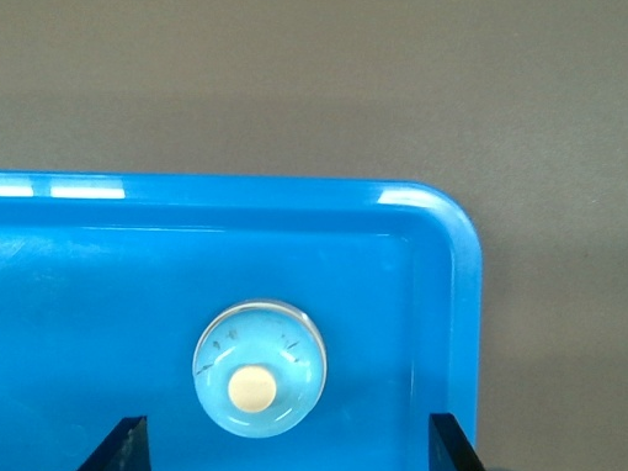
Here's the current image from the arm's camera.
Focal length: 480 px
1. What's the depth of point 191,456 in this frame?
Around 24 centimeters
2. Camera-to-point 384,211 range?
Around 21 centimeters
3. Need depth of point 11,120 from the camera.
Around 24 centimeters
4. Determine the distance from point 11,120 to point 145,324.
Around 12 centimeters
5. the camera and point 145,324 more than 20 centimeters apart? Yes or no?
Yes
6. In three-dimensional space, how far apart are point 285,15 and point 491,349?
Around 20 centimeters
